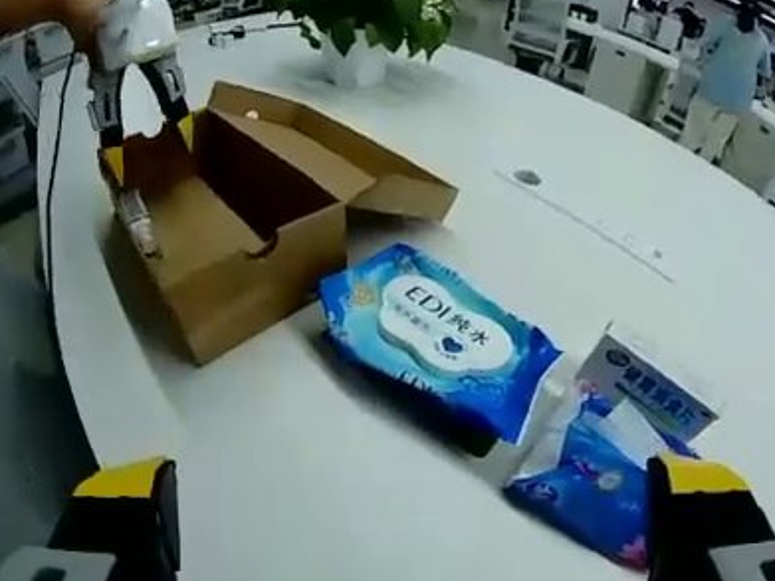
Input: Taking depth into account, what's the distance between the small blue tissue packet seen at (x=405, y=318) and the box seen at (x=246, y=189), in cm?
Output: roughly 25.0 centimetres
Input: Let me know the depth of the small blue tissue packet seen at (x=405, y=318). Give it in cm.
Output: roughly 30.7 centimetres
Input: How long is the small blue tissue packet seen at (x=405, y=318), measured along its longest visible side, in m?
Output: roughly 0.170 metres
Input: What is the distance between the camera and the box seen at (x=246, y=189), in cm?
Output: roughly 42.9 centimetres
